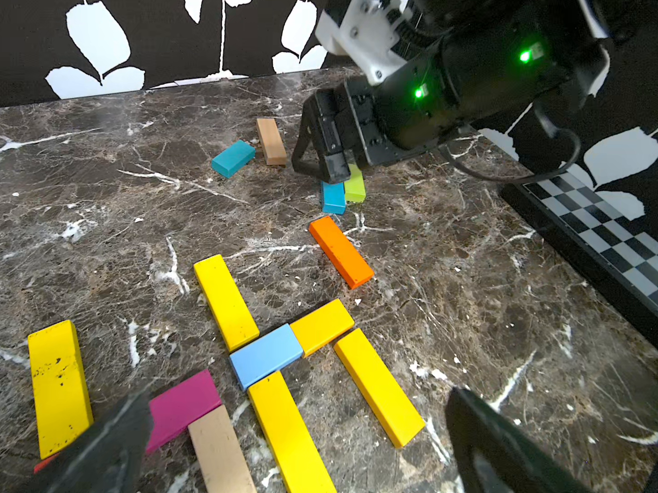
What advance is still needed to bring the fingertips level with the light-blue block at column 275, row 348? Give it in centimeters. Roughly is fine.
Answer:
approx. 14 centimeters
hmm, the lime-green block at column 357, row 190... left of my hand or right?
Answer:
right
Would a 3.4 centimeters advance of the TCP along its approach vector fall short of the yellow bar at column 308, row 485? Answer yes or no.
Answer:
yes
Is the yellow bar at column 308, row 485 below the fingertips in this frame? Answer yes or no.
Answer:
yes
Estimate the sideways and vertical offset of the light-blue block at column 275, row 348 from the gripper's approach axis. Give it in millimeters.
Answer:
left 16 millimeters, down 125 millimeters
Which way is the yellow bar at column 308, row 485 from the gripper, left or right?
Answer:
right
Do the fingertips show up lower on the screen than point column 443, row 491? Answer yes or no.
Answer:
no
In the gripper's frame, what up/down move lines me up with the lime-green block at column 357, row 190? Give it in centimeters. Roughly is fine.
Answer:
down 6 centimeters
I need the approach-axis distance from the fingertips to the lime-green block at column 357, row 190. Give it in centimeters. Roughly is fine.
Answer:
approx. 34 centimeters
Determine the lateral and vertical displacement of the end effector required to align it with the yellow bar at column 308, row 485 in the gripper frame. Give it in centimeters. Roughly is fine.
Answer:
right 1 centimeter, down 17 centimeters
